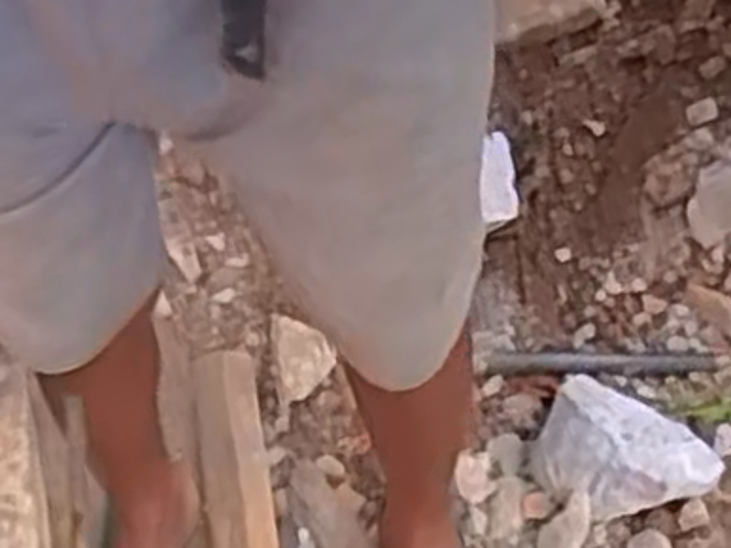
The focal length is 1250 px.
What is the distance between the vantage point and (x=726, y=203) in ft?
4.746

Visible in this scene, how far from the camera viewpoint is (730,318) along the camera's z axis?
139.5 cm

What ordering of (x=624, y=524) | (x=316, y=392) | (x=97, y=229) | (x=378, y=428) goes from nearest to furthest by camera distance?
(x=97, y=229) < (x=378, y=428) < (x=624, y=524) < (x=316, y=392)

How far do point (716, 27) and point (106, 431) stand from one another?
35.20 inches

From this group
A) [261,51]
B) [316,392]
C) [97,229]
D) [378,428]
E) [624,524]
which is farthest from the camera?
[316,392]

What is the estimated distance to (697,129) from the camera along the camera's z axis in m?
1.493

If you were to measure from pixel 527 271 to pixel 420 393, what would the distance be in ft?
1.771

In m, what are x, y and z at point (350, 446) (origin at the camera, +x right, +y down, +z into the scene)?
(-0.017, 0.194, 1.416)

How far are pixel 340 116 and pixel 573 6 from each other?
108.7 cm

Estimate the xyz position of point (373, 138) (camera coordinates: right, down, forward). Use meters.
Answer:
(0.004, -0.072, 0.667)

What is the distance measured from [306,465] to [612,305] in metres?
0.409

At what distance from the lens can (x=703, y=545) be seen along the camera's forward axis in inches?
50.85

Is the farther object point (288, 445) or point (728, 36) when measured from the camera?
point (728, 36)

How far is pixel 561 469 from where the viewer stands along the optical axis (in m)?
1.308

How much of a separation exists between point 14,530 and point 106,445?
0.130 meters

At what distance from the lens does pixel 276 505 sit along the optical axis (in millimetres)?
1356

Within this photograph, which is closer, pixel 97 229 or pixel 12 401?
pixel 97 229

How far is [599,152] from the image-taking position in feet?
5.122

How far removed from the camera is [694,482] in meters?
1.286

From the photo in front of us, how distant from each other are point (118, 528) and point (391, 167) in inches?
27.32

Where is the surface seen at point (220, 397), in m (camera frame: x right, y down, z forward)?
(-0.163, 0.138, 1.418)

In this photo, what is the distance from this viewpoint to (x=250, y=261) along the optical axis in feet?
5.069

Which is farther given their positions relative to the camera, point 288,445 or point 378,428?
point 288,445
